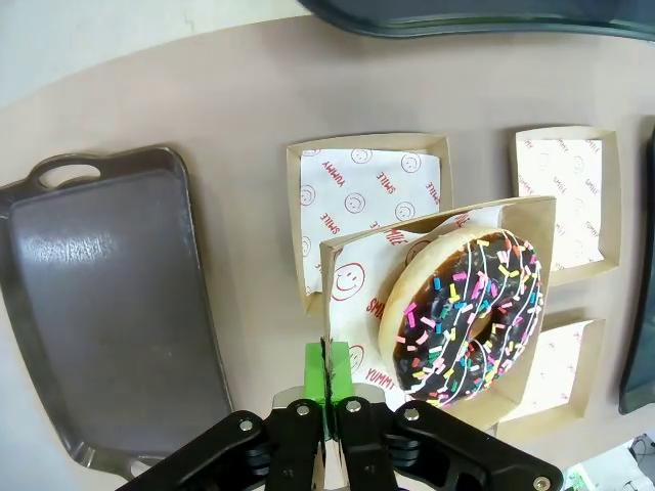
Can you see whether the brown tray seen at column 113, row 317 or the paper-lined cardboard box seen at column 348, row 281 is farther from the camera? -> the brown tray
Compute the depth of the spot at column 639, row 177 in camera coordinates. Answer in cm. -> 30.8 centimetres
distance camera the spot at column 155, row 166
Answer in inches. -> 12.1 inches
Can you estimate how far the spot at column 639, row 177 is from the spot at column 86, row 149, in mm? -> 599 millimetres
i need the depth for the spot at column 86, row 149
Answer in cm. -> 30.9 centimetres
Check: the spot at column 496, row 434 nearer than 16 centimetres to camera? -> no
